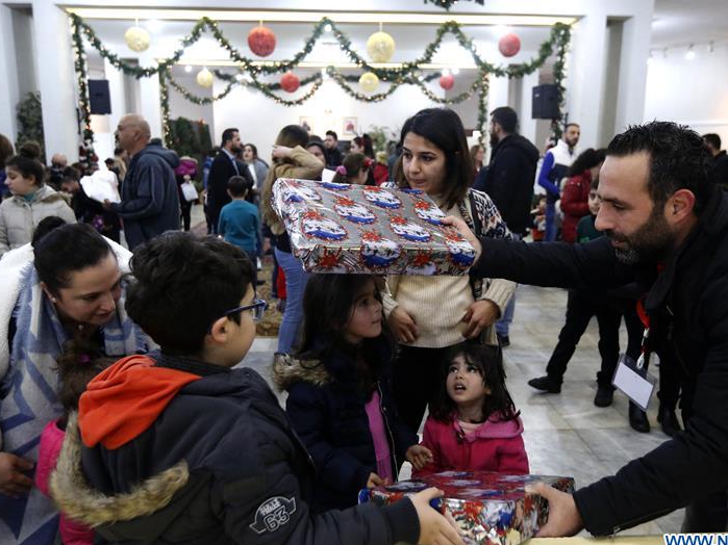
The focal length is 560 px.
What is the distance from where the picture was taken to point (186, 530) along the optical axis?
1.03 m

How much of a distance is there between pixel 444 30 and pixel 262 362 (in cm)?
716

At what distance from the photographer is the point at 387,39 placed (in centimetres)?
864

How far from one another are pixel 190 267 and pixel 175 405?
27cm

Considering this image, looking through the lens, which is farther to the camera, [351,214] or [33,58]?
[33,58]

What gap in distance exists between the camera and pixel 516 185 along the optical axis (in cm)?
458

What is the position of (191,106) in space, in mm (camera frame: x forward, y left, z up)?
(19923, 6200, 5959)

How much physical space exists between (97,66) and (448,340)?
62.8ft

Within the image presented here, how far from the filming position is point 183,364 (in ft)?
3.55

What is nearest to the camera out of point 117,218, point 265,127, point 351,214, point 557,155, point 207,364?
point 207,364

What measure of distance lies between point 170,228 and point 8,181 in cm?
112

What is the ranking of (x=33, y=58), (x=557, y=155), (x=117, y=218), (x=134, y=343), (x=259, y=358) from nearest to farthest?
(x=134, y=343) → (x=259, y=358) → (x=117, y=218) → (x=557, y=155) → (x=33, y=58)

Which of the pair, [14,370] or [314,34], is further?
[314,34]

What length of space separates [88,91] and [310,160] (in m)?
7.40

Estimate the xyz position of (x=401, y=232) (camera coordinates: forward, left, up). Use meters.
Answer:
(1.33, -0.09, 0.10)

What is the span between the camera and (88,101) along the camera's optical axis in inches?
365

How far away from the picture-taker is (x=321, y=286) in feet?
5.60

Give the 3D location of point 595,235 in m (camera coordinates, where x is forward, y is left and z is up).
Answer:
(4.04, -1.66, 0.27)

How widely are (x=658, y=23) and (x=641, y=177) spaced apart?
1319 cm

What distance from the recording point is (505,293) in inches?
78.8

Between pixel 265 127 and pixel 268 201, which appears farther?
pixel 265 127

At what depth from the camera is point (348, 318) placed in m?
1.70

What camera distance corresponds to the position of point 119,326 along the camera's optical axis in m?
1.60
